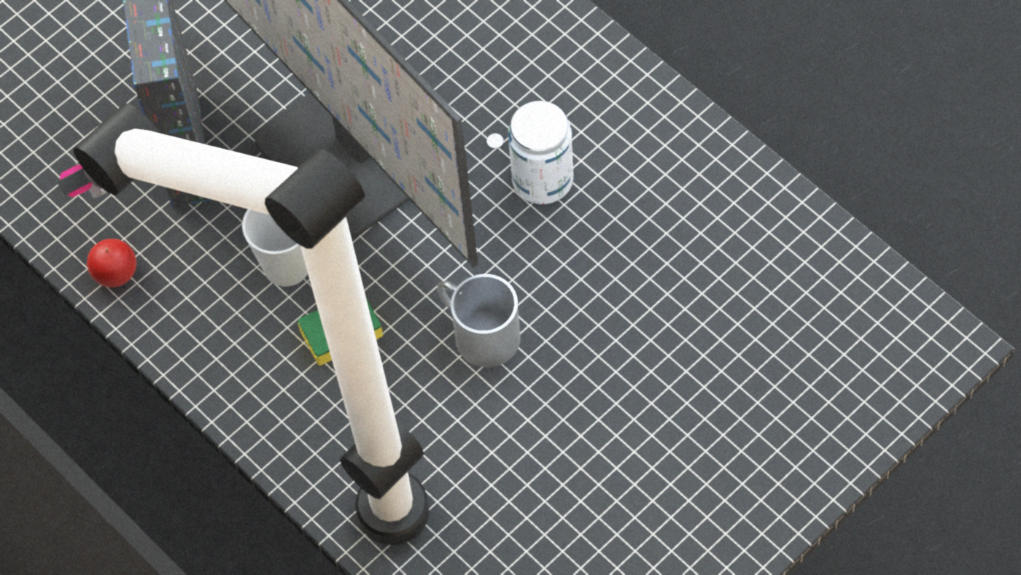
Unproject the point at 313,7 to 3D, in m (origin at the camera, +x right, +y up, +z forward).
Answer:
(-0.243, 0.346, 3.322)

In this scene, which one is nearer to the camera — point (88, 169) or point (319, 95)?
point (88, 169)

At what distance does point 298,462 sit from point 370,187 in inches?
16.02

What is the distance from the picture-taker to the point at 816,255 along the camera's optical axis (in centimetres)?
354.2

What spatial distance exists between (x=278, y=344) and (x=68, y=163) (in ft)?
1.354

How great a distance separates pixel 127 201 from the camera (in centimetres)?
362.6

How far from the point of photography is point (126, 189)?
363.5 centimetres

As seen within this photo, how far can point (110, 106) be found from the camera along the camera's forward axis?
12.133 ft

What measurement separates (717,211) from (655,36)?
1.072 m

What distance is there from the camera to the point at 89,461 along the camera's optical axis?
4269mm

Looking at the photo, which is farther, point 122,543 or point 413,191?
point 413,191

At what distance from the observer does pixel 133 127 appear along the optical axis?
9.578 feet

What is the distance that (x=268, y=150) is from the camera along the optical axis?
3.642 m

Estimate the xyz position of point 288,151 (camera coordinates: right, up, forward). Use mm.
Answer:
(-301, 184, 3641)

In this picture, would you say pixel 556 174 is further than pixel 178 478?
No

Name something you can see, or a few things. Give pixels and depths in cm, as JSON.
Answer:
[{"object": "jar", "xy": [540, 152], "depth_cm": 347.8}, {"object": "mug", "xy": [483, 319], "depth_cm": 351.4}]

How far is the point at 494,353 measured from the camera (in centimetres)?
345.3

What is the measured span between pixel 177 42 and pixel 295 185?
2.686 ft
